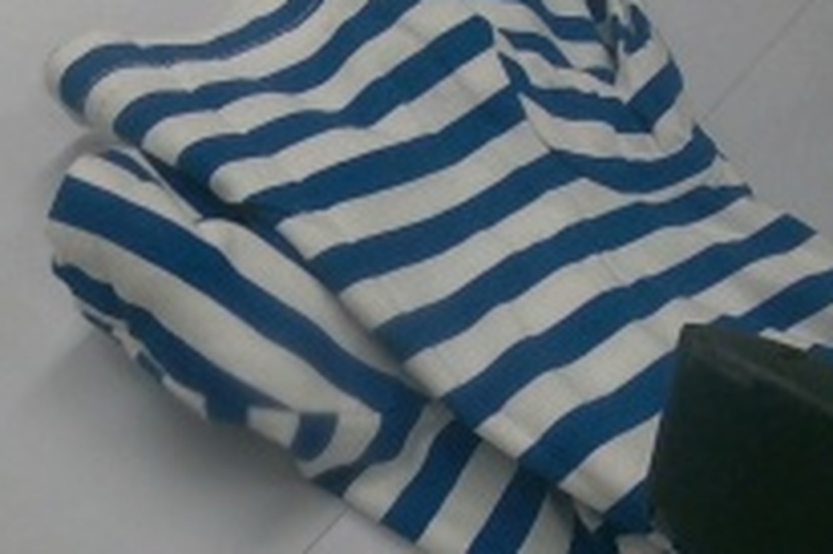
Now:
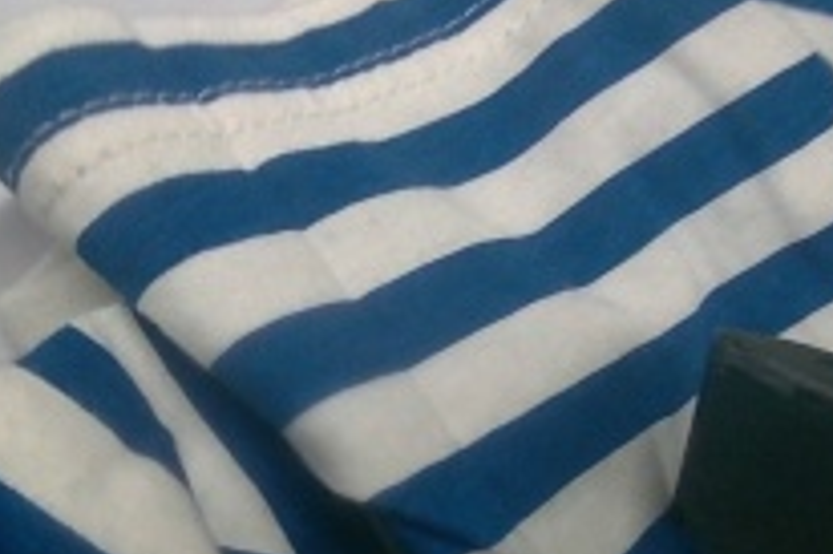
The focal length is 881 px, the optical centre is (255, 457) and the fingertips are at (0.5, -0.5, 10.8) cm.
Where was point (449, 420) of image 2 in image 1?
[288, 169]
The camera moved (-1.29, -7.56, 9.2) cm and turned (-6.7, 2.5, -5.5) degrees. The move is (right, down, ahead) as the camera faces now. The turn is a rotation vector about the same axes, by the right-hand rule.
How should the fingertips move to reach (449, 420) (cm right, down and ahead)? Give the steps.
Match in image 1: (288, 169)
Lens distortion: small
Without the rotation = (288, 169) rotated by (6.7, -2.5, 5.5) degrees = (284, 53)
Shift in y = 53 - 420 = -367 px
Pixels from centre = 53 - 457 = -404 px
Depth = (focal length * move down - pixels from centre * move ahead) / shift = (881 * (-7.56) - (-404) * 9.2) / (-367) = (-6660.36 - (-3716.8)) / (-367) = -2943.56 / (-367) = 8.0 cm
Right of the camera = (x - centre x) * depth / focal length = (449 - 255) * 8.0 / 881 = 1.8 cm
Down from the camera = (y - centre y) * depth / focal length = (420 - 457) * 8.0 / 881 = -0.3 cm
From the fingertips = (right, down, depth) - fingertips = (1.8, -0.3, 8.0) - (0.5, -0.5, 10.8) = (1.3, 0.2, -2.8) cm
Would closing now pinch that exact spot? maybe
